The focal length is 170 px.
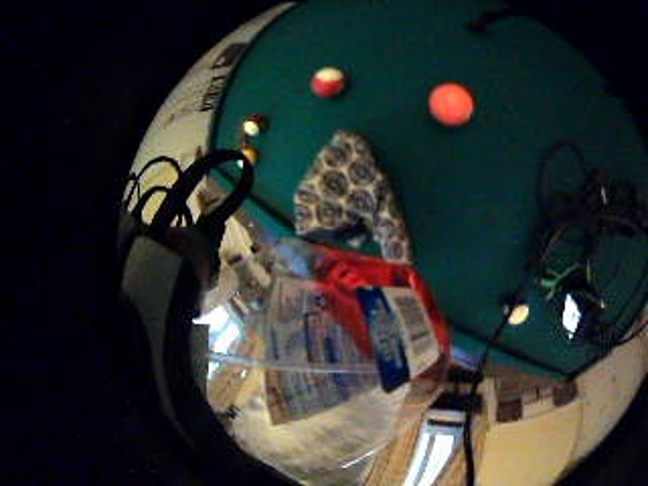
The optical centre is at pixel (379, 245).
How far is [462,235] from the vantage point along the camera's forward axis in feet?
0.815

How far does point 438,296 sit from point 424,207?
184mm

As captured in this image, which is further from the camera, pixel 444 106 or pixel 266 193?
pixel 266 193

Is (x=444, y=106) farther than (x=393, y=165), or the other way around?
(x=393, y=165)

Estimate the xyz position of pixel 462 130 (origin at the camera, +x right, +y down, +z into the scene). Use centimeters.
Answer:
(11.7, -16.2, 17.8)

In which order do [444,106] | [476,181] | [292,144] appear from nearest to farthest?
[444,106] < [476,181] < [292,144]

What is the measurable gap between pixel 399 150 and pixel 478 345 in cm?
43.3

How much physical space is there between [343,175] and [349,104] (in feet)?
0.501

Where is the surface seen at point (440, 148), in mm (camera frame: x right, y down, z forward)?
(87, -140, 204)

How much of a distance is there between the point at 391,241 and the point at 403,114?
0.202 meters

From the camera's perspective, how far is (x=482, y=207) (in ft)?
0.705

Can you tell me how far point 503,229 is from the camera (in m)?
0.212

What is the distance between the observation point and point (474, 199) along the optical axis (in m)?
0.216

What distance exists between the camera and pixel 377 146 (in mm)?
238

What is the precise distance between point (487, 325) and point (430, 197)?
0.314 meters

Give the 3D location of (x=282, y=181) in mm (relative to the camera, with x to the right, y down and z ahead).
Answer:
(-247, -162, 352)

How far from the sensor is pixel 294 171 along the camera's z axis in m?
0.324

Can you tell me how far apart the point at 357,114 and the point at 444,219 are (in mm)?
230

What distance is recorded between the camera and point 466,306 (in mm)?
301

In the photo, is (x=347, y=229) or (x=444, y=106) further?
(x=347, y=229)

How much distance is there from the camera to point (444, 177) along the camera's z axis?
0.221m

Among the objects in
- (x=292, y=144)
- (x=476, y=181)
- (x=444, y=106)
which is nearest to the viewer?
(x=444, y=106)

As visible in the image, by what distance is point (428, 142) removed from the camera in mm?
206
